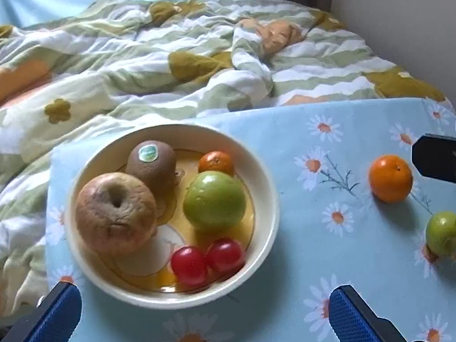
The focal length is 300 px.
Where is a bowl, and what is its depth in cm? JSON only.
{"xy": [196, 140], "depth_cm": 32.3}
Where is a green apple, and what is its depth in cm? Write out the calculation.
Position in the image: (214, 199)
Edge pixels: (184, 198), (245, 204)
Size in the image = sqrt((245 - 184)^2 + (204 - 198)^2) = 61 px
Actual size ≈ 5.3 cm
Distance = focal length * actual size / size in the image = 300 * 5.3 / 61 = 26.1 cm
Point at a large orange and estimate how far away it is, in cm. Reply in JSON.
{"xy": [390, 175], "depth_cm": 28.2}
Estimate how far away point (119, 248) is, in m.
0.222
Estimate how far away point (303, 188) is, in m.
0.318
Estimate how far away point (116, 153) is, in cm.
30.5
